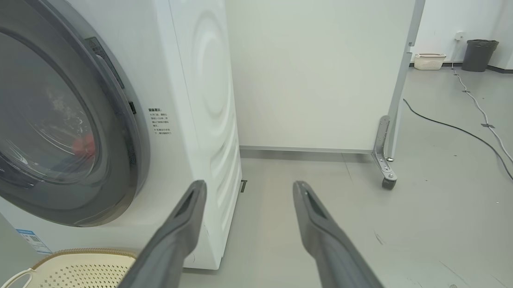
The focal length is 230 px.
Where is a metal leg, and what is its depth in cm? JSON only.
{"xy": [390, 178], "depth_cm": 79.9}
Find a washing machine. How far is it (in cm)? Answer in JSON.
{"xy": [68, 185], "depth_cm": 47.5}
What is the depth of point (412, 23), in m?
0.670
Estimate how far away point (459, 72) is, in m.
2.069
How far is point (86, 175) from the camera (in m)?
0.461
